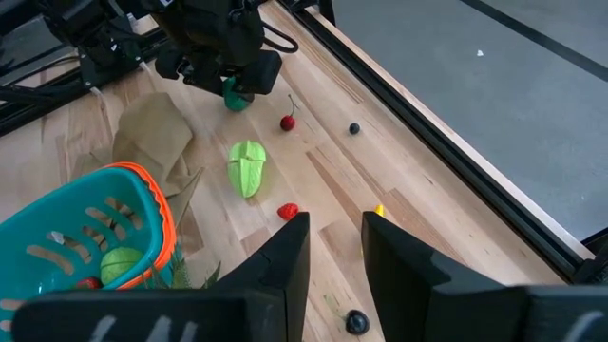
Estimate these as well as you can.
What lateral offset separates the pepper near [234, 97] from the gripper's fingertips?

Left 5.1 inches.

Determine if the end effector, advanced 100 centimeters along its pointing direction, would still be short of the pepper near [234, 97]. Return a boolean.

False

